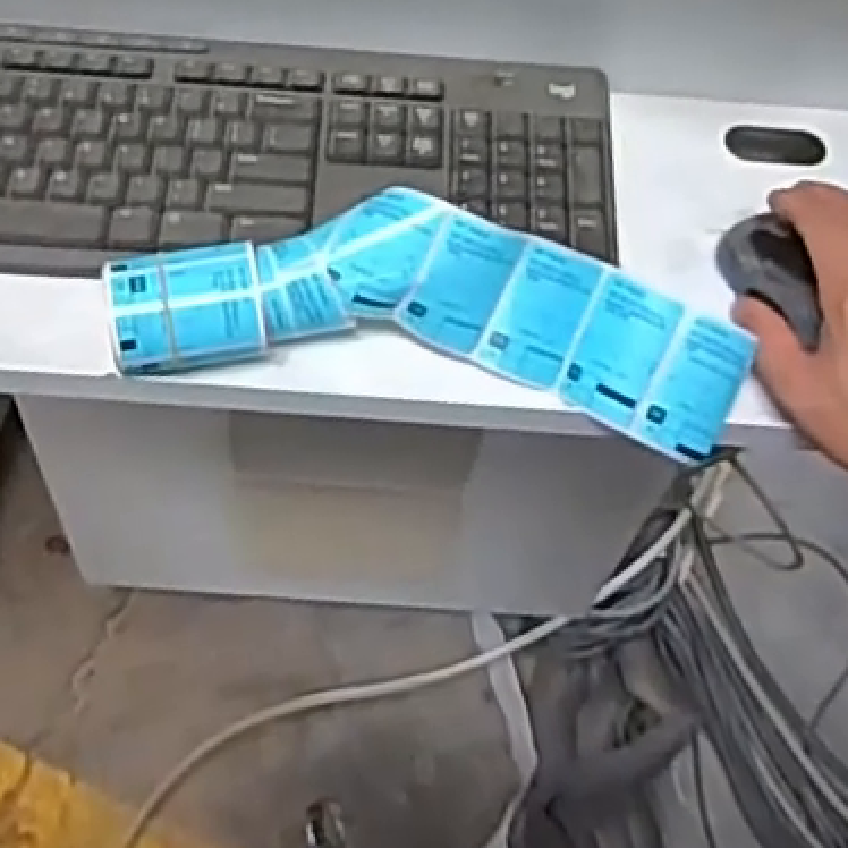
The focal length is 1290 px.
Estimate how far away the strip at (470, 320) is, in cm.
57.0
